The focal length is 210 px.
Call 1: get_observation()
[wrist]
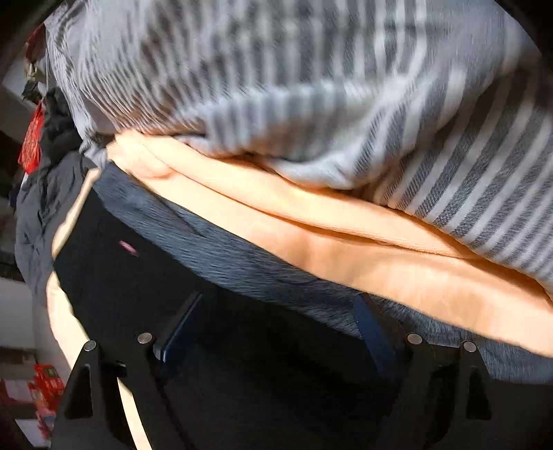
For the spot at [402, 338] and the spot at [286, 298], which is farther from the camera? The spot at [286, 298]
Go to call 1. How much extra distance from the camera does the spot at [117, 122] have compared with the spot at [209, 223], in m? 0.029 meters
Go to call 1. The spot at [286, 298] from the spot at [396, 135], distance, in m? 0.123 meters
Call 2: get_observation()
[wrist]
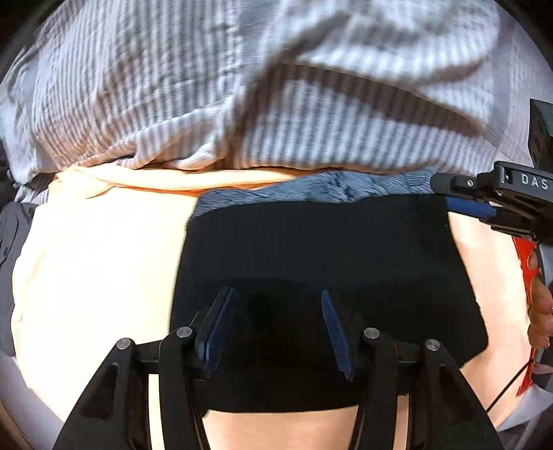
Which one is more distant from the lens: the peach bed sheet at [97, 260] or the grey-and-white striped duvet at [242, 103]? The peach bed sheet
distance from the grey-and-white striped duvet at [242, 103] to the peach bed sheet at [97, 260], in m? 0.271 meters
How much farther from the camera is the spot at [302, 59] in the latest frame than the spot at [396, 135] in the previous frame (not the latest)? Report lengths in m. 0.067 meters
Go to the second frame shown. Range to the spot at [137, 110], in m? 0.183 meters
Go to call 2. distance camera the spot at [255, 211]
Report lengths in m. 0.188 meters
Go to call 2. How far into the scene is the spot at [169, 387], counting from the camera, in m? 0.046 meters
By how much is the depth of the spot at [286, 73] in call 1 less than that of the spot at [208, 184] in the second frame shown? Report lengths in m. 0.187 meters
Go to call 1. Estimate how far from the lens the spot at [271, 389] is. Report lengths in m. 0.112 meters
